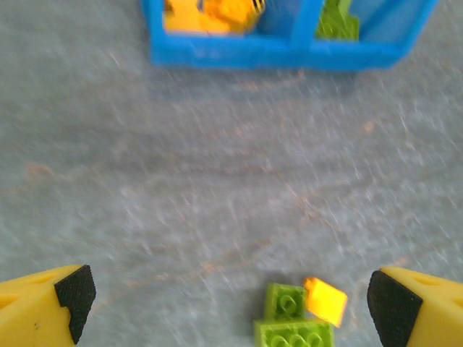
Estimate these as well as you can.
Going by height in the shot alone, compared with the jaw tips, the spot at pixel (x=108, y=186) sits higher.
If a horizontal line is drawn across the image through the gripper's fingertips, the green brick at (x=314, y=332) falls below it.
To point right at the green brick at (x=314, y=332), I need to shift 7.0cm to the right and 15.2cm down.
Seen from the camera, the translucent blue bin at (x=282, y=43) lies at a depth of 29.5cm.
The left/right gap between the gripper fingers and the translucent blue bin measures 5.2cm to the right.
